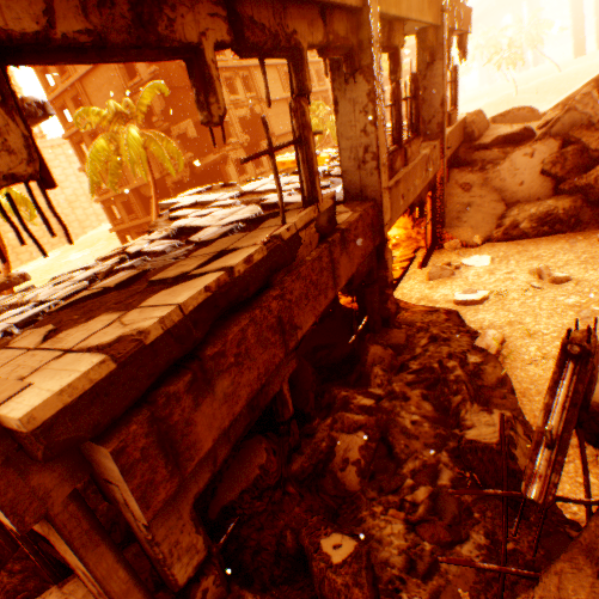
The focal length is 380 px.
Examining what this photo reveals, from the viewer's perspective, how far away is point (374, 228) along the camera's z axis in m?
5.72

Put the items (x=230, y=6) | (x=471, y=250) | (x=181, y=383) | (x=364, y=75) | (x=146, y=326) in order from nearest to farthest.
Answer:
(x=146, y=326) < (x=181, y=383) < (x=230, y=6) < (x=364, y=75) < (x=471, y=250)

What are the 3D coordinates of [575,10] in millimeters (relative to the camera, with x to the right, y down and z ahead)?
(40443, -42651, 57586)

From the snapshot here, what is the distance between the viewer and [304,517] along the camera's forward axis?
149 inches

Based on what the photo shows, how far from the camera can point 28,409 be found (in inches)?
71.3

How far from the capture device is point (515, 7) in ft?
252

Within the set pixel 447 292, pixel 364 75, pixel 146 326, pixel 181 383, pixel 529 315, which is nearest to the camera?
pixel 146 326

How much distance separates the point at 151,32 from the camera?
2196mm

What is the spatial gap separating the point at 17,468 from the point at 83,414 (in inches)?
18.5

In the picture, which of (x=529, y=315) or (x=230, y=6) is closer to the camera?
(x=230, y=6)

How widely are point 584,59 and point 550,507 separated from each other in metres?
77.9

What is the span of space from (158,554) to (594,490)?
12.8 ft

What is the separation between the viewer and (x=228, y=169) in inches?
1208

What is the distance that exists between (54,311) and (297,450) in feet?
9.88

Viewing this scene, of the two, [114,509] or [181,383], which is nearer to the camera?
[181,383]

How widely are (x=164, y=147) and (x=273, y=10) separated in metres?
21.2

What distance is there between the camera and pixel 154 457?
238cm

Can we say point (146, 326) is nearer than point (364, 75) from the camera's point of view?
Yes

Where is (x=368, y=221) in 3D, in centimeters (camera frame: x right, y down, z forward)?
(97, -111, 546)

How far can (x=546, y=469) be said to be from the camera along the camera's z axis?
107 inches

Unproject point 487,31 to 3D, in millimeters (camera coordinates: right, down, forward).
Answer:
(29616, -42609, 61472)

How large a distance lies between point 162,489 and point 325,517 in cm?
220

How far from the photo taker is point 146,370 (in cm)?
235
